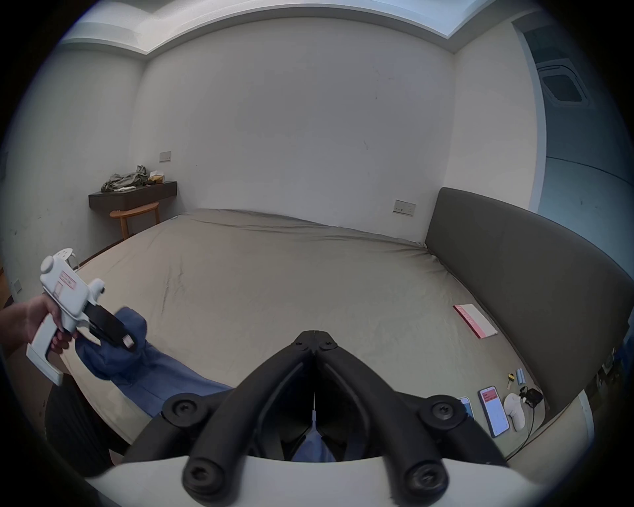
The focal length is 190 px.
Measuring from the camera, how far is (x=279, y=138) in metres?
1.196

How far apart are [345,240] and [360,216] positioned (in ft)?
1.060

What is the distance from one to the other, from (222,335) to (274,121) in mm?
1392

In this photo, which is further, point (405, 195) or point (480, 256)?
point (405, 195)

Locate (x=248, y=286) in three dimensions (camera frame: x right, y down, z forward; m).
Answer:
(-0.241, 0.115, 0.626)

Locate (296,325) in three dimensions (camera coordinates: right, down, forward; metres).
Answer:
(-0.060, 0.203, 0.506)

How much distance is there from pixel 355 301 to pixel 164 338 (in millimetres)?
610

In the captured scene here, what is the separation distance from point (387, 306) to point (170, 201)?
2025 millimetres

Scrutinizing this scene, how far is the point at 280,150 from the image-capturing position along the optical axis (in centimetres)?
123.3

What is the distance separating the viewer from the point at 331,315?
0.565 meters

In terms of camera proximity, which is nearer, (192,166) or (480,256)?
(480,256)

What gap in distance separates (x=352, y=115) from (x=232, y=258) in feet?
4.025

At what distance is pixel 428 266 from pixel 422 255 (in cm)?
19.3

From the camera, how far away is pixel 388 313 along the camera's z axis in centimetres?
60.1

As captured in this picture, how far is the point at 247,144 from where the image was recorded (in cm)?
122.2

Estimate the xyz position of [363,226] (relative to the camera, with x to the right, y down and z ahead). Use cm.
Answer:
(36.0, -21.1, 142.5)

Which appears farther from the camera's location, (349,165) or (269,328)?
(349,165)

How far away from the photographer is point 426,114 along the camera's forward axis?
3.301 feet

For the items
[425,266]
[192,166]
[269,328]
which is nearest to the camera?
[269,328]

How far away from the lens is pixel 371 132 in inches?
44.49

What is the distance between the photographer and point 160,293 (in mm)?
484

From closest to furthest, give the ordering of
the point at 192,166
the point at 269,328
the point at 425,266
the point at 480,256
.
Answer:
the point at 269,328 < the point at 480,256 < the point at 425,266 < the point at 192,166

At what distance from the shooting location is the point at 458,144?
976 mm
